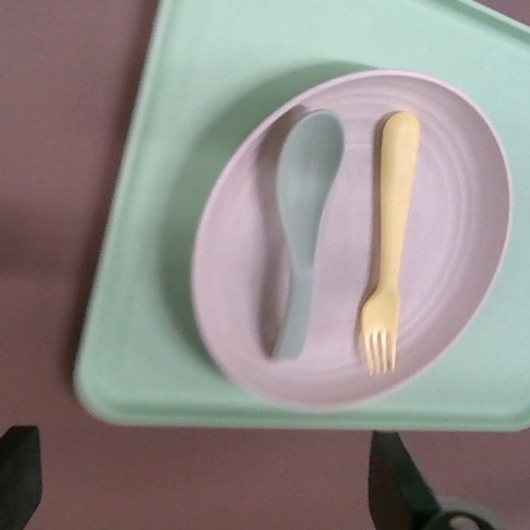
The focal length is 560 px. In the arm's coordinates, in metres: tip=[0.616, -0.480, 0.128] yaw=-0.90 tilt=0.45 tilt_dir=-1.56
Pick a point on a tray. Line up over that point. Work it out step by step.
Tray: pixel (275, 7)
Going straight down, the gripper lands at: (121, 283)
Offset right in the picture ~ 0.087 m
Offset up in the picture ~ 0.131 m
Picture right, in the arm's axes = (cos(yaw), sin(yaw)) = (cos(-0.90), sin(-0.90)) = (0.622, -0.783)
Picture up, in the arm's axes = (-sin(yaw), cos(yaw)) = (0.783, 0.622)
Move = offset right * picture right + offset up * picture up = 0.087 * (0.622, -0.783) + 0.131 * (0.783, 0.622) = (0.157, 0.013) m
New position = tip + move = (0.616, -0.480) + (0.157, 0.013) = (0.773, -0.467) m
Distance to move = sqrt(0.157**2 + 0.013**2) = 0.158 m
Lined up before the move (within 0.02 m)? 0.158 >= 0.02, so no
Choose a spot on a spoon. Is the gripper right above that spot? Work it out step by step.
Spoon: pixel (314, 144)
Going straight down, the gripper lands at: (121, 283)
Offset right in the picture ~ 0.093 m
Offset up in the picture ~ 0.069 m
Picture right, in the arm's axes = (cos(yaw), sin(yaw)) = (cos(-0.90), sin(-0.90)) = (0.622, -0.783)
Picture up, in the arm's axes = (-sin(yaw), cos(yaw)) = (0.783, 0.622)
Move = offset right * picture right + offset up * picture up = 0.093 * (0.622, -0.783) + 0.069 * (0.783, 0.622) = (0.112, -0.030) m
New position = tip + move = (0.616, -0.480) + (0.112, -0.030) = (0.728, -0.510) m
Distance to move = sqrt(0.112**2 + (-0.030)**2) = 0.116 m
Lined up (within 0.02 m)? 0.116 >= 0.02, so no
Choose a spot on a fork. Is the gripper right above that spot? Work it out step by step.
Fork: pixel (401, 130)
Going straight down, the gripper lands at: (121, 283)
Offset right in the picture ~ 0.145 m
Offset up in the picture ~ 0.071 m
Picture right, in the arm's axes = (cos(yaw), sin(yaw)) = (cos(-0.90), sin(-0.90)) = (0.622, -0.783)
Picture up, in the arm's axes = (-sin(yaw), cos(yaw)) = (0.783, 0.622)
Move = offset right * picture right + offset up * picture up = 0.145 * (0.622, -0.783) + 0.071 * (0.783, 0.622) = (0.146, -0.069) m
New position = tip + move = (0.616, -0.480) + (0.146, -0.069) = (0.762, -0.549) m
Distance to move = sqrt(0.146**2 + (-0.069)**2) = 0.161 m
Lined up (within 0.02 m)? 0.161 >= 0.02, so no
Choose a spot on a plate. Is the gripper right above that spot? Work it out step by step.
Plate: pixel (461, 193)
Going straight down, the gripper lands at: (121, 283)
Offset right in the picture ~ 0.197 m
Offset up in the picture ~ 0.030 m
Picture right, in the arm's axes = (cos(yaw), sin(yaw)) = (cos(-0.90), sin(-0.90)) = (0.622, -0.783)
Picture up, in the arm's axes = (-sin(yaw), cos(yaw)) = (0.783, 0.622)
Move = offset right * picture right + offset up * picture up = 0.197 * (0.622, -0.783) + 0.030 * (0.783, 0.622) = (0.146, -0.136) m
New position = tip + move = (0.616, -0.480) + (0.146, -0.136) = (0.762, -0.616) m
Distance to move = sqrt(0.146**2 + (-0.136)**2) = 0.200 m
Lined up (within 0.02 m)? 0.200 >= 0.02, so no
